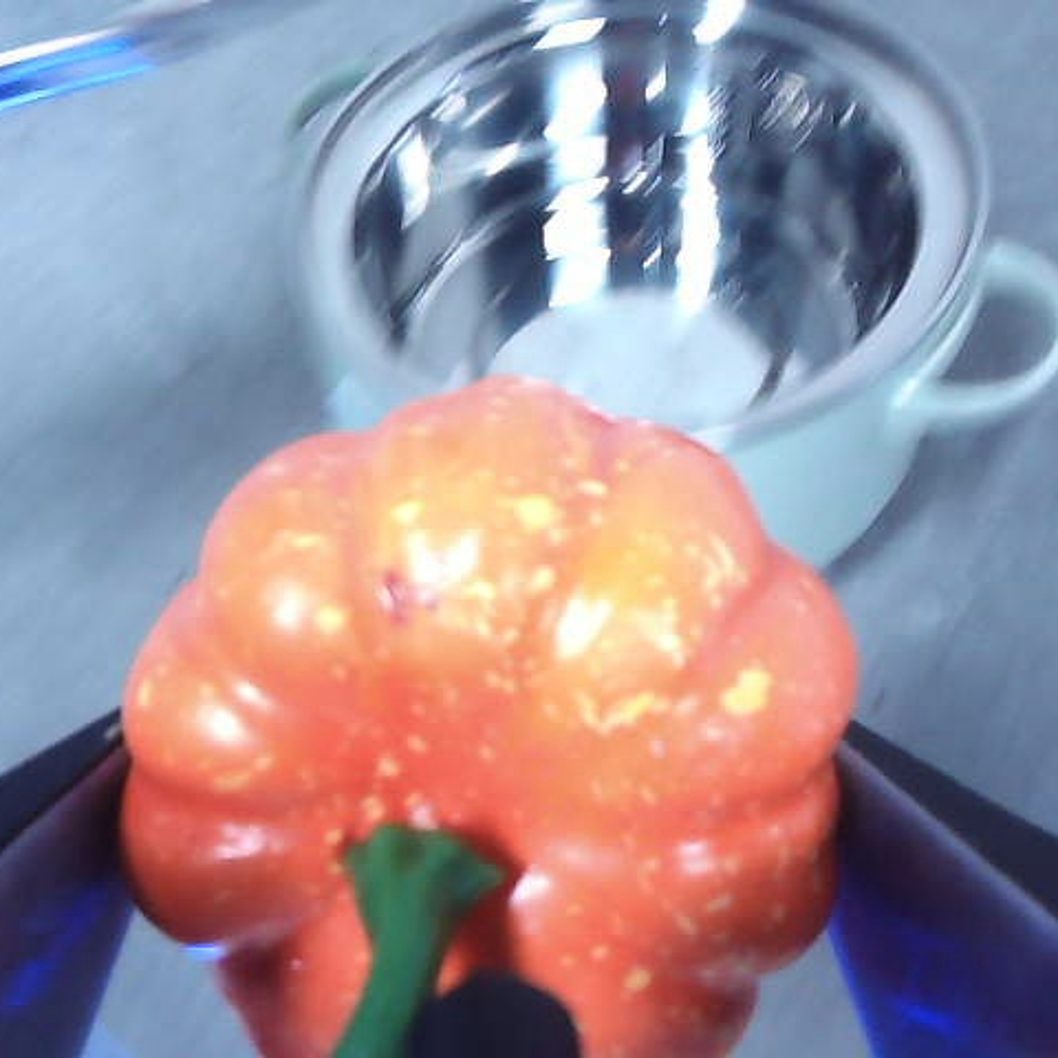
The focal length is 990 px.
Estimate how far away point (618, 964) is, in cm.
7.5
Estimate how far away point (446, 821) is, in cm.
8.7
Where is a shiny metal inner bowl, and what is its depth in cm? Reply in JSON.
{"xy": [649, 208], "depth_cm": 46.2}
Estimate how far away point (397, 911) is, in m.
0.078
